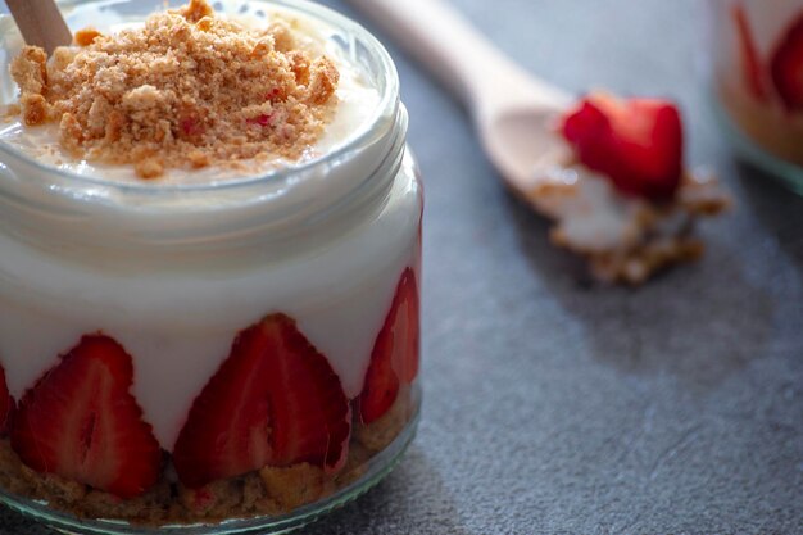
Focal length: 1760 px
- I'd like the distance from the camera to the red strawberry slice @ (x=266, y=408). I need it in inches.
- Approximately 12.4 inches.
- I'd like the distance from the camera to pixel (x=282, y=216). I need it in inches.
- Approximately 11.8 inches.
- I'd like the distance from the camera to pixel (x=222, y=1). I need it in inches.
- Approximately 13.9 inches.
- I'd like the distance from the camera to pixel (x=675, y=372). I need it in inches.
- Approximately 15.8 inches.
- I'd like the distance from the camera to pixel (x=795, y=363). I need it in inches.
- Approximately 15.9 inches.
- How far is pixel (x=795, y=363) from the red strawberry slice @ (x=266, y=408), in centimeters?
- They're about 14.6 centimeters apart.
